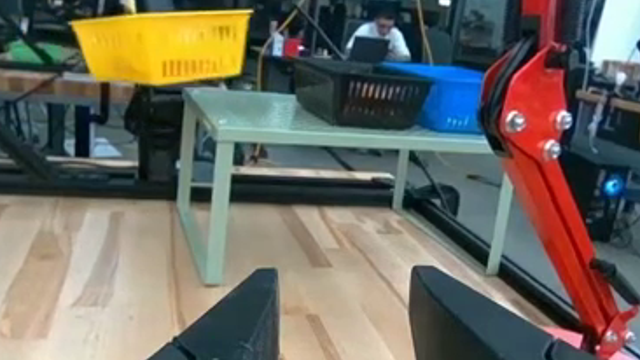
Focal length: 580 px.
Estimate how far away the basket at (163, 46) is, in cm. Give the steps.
Real size ≈ 5.9 cm
Edge pixels: (160, 13), (163, 85)
Size in pixels = √((163 − 160)² + (85 − 13)²) = 72 px
Depth = focal length × real size ÷ size in pixels = 580 × 5.9 ÷ 72 = 47.5 cm
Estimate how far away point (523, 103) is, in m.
0.236
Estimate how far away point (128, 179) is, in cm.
76.7
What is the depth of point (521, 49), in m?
0.233
